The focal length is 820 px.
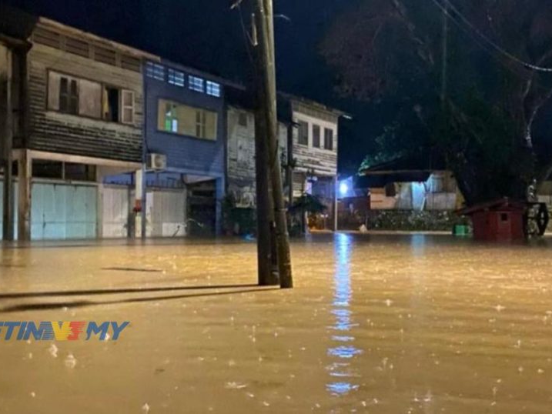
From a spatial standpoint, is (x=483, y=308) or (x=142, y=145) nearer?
(x=483, y=308)

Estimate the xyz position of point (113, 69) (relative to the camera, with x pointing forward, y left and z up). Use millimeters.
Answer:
(30587, 6045, 5117)

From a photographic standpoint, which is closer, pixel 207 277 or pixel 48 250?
pixel 207 277

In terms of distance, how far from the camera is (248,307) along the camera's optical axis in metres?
9.40

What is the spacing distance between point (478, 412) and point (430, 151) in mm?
50332

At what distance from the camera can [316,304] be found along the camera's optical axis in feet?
32.0

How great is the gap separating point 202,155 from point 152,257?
18.0m

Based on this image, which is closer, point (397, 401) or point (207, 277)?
point (397, 401)

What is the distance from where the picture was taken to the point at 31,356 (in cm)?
646

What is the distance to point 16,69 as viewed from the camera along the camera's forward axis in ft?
88.4

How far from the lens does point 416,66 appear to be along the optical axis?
35.4 meters

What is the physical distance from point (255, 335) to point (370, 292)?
3.94 meters

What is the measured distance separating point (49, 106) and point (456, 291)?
1994 centimetres

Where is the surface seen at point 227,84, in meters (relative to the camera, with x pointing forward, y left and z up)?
(37.29, 2.21, 5.60)

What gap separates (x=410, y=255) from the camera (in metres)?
20.3

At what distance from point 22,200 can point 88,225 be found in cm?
436

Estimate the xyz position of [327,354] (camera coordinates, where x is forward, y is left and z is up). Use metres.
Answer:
(6.58, -0.42, -1.19)

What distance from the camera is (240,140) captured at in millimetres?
39219

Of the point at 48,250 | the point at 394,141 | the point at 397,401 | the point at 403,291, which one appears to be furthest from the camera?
the point at 394,141

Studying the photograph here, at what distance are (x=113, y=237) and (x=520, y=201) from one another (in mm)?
15954

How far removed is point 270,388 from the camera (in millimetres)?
5370

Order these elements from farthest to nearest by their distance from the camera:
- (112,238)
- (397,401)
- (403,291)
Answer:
(112,238)
(403,291)
(397,401)

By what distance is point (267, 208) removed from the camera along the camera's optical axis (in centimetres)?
1188
